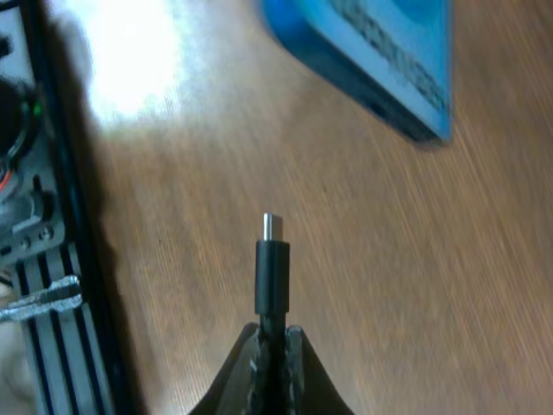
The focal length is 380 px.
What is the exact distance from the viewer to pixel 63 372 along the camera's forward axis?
253 millimetres

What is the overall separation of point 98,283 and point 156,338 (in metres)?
0.06

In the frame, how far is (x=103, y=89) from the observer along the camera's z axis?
0.941ft

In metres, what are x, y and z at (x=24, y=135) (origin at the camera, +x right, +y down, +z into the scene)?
(-0.172, -0.049, 0.256)

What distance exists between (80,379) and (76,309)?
46 mm

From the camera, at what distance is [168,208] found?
0.862 feet

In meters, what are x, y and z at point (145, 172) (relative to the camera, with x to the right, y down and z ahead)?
(-0.094, -0.025, 0.270)

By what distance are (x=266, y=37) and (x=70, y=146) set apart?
0.17 meters

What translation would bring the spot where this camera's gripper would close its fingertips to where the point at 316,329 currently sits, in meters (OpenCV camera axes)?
(0.024, 0.040, 0.134)

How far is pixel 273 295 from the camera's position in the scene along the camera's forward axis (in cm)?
9.2

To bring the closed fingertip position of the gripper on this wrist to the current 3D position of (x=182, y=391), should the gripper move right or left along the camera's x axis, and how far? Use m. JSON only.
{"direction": "left", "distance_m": 0.063}

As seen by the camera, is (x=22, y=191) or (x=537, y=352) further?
(x=22, y=191)

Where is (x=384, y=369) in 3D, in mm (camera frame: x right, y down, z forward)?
(63, 94, 217)

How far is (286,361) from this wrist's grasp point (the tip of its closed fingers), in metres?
0.02

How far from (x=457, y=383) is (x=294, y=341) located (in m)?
0.17

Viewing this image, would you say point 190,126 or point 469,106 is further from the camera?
point 190,126

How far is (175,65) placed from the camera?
27.1cm

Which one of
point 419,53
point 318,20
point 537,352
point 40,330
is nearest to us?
point 318,20

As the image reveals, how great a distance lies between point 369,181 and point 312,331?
0.10 meters

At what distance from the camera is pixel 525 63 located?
21.0 centimetres

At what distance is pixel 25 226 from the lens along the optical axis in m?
0.25

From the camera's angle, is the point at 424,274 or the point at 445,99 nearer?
the point at 445,99

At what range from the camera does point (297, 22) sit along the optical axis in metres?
0.07

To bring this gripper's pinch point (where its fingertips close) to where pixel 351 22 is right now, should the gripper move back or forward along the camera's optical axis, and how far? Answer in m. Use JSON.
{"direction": "back", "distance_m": 0.019}

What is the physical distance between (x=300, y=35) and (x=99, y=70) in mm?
274

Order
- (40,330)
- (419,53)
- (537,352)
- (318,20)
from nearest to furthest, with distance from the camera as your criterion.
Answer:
(318,20) → (419,53) → (537,352) → (40,330)

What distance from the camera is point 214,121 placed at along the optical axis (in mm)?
259
